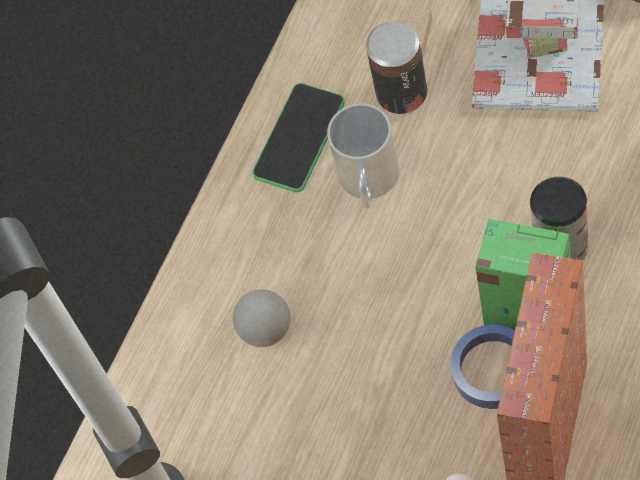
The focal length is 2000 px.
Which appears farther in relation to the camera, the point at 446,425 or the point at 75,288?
the point at 75,288

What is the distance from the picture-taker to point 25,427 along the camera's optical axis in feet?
10.53

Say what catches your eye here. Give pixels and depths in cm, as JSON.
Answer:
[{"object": "ball", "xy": [261, 318], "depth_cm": 237.2}, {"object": "can", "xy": [397, 67], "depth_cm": 244.7}]

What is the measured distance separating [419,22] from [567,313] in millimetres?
619

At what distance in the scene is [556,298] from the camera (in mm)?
2099

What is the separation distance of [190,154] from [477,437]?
47.17 inches

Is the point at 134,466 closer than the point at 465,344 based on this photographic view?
Yes

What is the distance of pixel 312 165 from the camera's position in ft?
8.28

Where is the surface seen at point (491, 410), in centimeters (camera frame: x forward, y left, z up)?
(235.0, -20.1, -20.0)

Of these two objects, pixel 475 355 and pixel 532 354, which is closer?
pixel 532 354

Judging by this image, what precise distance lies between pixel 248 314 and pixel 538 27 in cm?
52.0

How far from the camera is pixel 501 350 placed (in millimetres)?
2383

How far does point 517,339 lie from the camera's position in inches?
82.04

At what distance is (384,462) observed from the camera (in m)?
2.34

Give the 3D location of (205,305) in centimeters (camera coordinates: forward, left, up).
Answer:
(246.4, 14.1, -8.1)

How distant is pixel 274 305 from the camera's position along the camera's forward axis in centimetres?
238.0

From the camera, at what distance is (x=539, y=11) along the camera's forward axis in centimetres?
251.5

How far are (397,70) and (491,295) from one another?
0.32m
